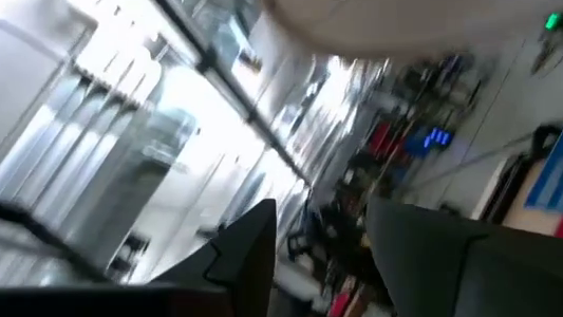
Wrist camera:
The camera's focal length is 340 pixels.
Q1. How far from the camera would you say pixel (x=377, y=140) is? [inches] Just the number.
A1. 232.1

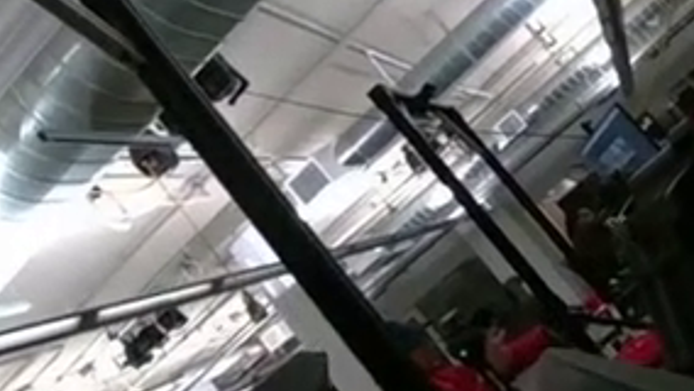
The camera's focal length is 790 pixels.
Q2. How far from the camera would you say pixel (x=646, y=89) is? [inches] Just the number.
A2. 209.8

